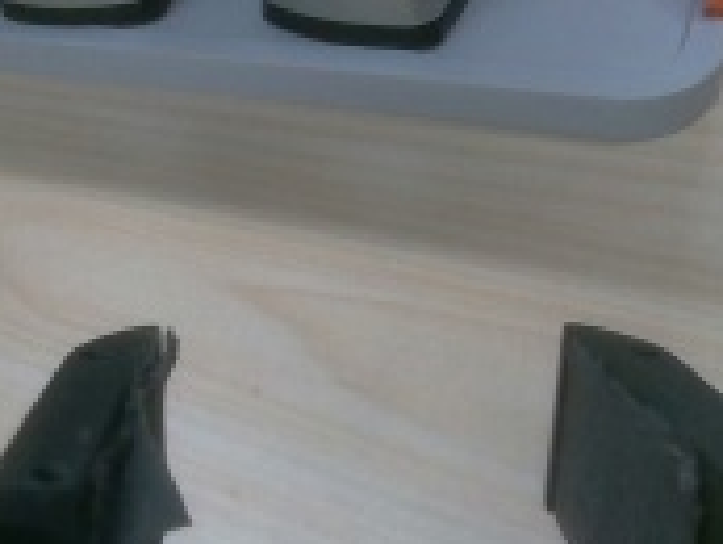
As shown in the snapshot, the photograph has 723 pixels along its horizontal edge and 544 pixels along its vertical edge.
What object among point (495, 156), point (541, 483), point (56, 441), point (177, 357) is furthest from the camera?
point (495, 156)

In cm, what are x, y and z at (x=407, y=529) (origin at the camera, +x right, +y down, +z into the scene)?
(0.8, 4.7, 16.3)

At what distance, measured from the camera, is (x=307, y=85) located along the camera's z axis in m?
0.23

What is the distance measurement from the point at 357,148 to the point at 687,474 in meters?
0.16

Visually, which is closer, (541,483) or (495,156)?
(541,483)

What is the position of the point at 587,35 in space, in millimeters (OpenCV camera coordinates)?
(52, -55, 222)

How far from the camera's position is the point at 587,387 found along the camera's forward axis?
97 mm

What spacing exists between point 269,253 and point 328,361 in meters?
0.03

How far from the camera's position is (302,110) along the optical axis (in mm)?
237

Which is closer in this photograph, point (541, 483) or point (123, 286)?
point (541, 483)

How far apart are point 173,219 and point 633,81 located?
0.359ft

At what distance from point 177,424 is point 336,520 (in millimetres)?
40

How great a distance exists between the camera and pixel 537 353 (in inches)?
7.21

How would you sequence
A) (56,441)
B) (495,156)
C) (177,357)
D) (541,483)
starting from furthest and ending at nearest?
(495,156) > (177,357) > (541,483) > (56,441)

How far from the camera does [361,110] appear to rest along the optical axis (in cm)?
23.3

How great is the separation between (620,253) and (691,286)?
0.02 meters

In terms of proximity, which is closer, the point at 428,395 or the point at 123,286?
the point at 428,395

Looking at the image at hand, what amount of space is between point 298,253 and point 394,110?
47 mm

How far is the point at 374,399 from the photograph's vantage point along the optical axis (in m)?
0.18

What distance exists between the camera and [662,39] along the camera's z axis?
0.22m

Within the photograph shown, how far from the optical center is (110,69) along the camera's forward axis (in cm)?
25.2

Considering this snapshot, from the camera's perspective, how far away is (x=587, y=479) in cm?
9.7

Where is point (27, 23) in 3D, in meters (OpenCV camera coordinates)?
(-0.097, -0.072, 0.260)
